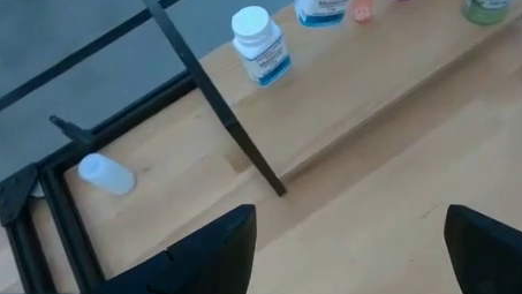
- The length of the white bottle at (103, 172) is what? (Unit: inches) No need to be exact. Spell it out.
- Three inches.
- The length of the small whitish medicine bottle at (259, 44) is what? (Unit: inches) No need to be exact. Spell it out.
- Three inches.
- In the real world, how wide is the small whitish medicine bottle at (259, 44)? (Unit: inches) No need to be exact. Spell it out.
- Two inches.
